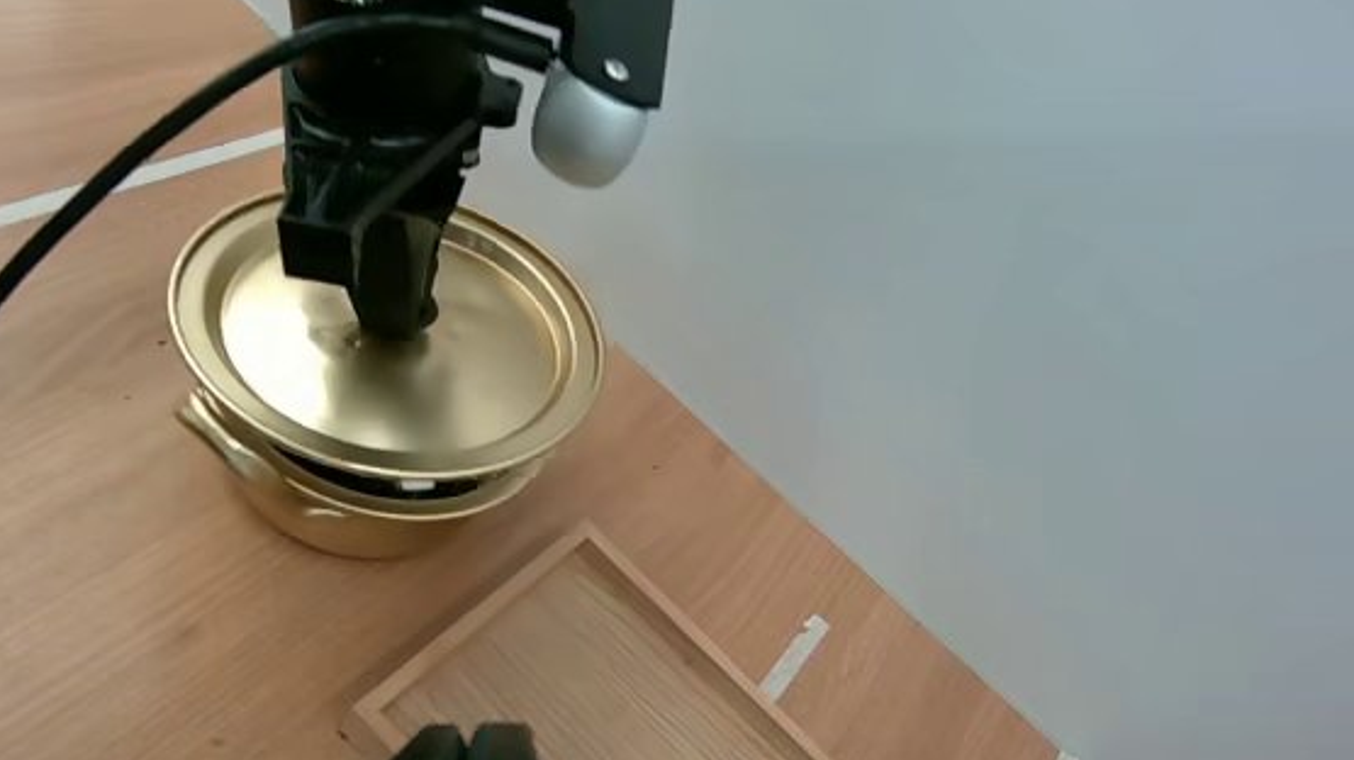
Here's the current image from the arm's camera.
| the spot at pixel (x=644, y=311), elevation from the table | 32 millimetres |
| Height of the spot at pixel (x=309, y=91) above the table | 215 millimetres |
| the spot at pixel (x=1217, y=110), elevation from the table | 292 millimetres |
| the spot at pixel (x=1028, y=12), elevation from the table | 279 millimetres |
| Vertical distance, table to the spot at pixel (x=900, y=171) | 195 millimetres |
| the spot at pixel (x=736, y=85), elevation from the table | 176 millimetres |
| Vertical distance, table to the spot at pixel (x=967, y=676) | 0 millimetres |
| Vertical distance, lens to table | 382 millimetres |
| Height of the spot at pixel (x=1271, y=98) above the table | 305 millimetres |
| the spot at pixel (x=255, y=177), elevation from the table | 0 millimetres |
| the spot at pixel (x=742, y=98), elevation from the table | 173 millimetres |
